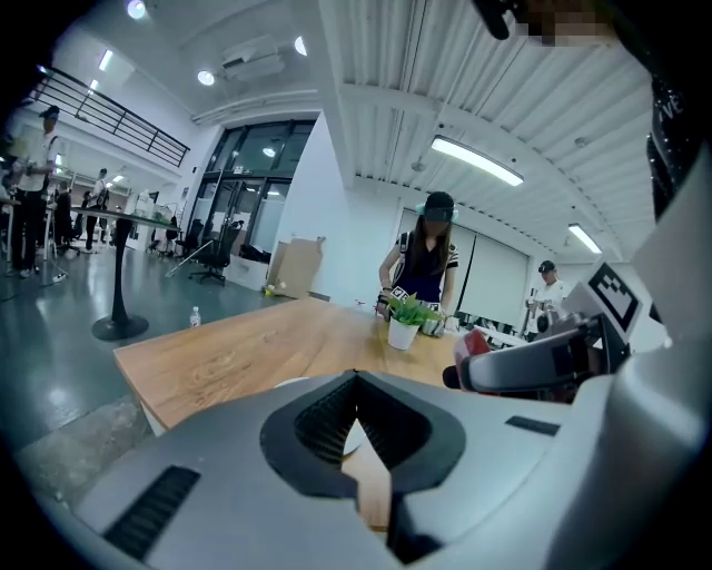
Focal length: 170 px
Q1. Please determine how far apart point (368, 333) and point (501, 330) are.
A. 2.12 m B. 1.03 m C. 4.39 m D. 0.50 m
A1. C. 4.39 m

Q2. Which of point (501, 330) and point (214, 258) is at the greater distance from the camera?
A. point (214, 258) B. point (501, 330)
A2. B. point (501, 330)

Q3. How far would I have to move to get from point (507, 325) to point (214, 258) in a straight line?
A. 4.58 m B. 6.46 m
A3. B. 6.46 m

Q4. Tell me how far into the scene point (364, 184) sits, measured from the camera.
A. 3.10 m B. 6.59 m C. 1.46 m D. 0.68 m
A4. A. 3.10 m

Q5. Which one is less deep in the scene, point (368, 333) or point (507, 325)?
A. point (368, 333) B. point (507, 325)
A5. A. point (368, 333)

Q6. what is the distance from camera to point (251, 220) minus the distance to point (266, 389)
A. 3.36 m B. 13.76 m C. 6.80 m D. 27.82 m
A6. A. 3.36 m

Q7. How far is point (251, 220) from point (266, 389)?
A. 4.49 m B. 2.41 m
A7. A. 4.49 m

